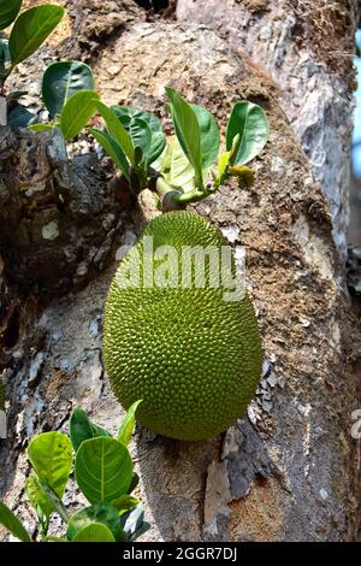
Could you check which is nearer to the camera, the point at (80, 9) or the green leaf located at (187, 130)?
Looks like the green leaf located at (187, 130).
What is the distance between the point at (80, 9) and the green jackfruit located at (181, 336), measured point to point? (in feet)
I'd say 3 feet.
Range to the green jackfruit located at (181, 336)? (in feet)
Somewhere near 6 feet.
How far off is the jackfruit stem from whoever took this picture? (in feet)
The depth is 7 feet.
